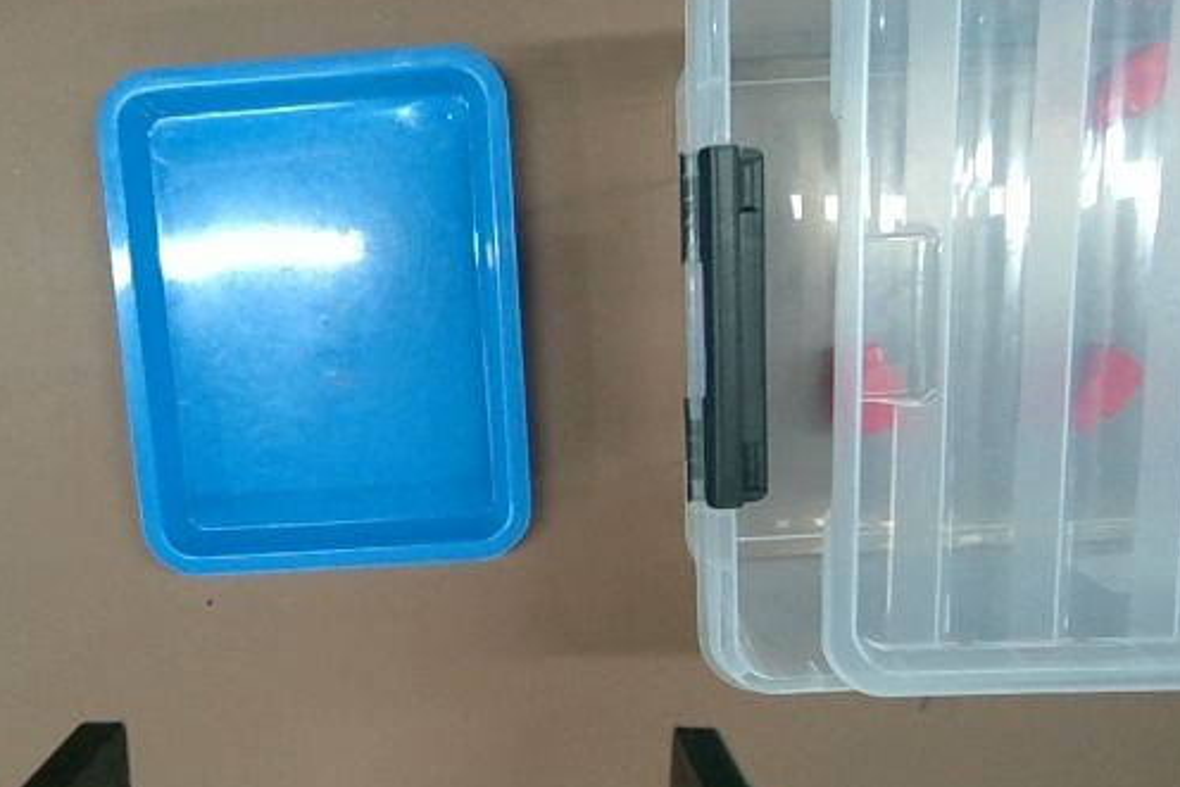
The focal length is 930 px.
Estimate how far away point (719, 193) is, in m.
0.442
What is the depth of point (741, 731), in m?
0.665
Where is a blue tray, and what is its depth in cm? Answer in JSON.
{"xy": [310, 210], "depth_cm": 61.7}
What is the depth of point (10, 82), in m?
0.610
